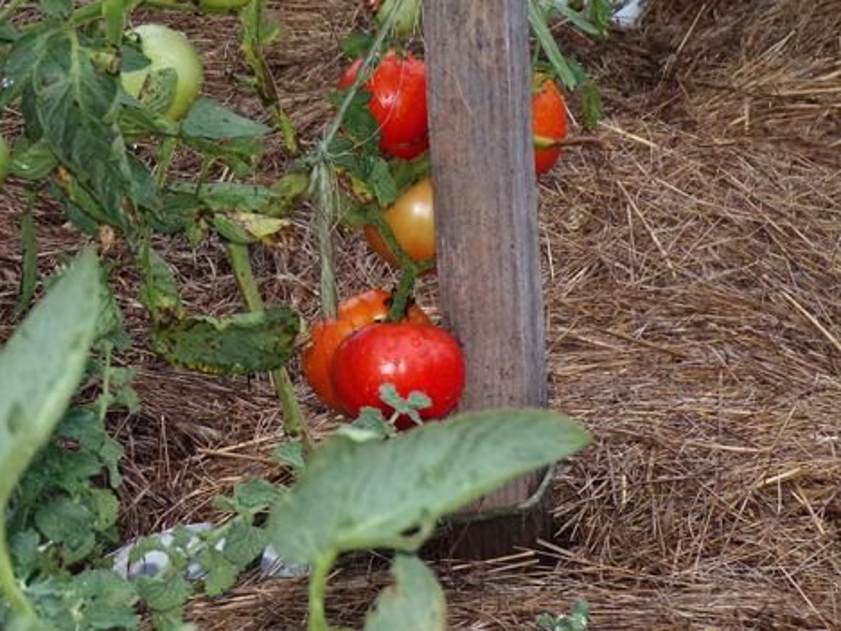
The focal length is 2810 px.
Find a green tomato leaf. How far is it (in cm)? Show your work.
Location: (412, 479)
Edge pixels: (268, 533), (577, 425)
Apparent size = √((577 - 268)² + (533 - 425)²) = 327 px
Real size ≈ 11.0 cm
Distance = focal length × real size / apparent size = 2810 × 11.0 / 327 = 94.5 cm
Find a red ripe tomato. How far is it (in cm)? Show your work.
Location: (399, 367)
Edge pixels: (333, 367), (464, 369)
Apparent size = √((464 - 333)² + (369 - 367)²) = 131 px
Real size ≈ 7.2 cm
Distance = focal length × real size / apparent size = 2810 × 7.2 / 131 = 154.4 cm
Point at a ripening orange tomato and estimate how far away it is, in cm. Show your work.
Location: (340, 331)
Edge pixels: (308, 380), (389, 292)
Apparent size = √((389 - 308)² + (380 - 292)²) = 120 px
Real size ≈ 6.8 cm
Distance = focal length × real size / apparent size = 2810 × 6.8 / 120 = 159.2 cm
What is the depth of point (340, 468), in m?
0.950
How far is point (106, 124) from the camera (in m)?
1.368
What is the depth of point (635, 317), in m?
2.161
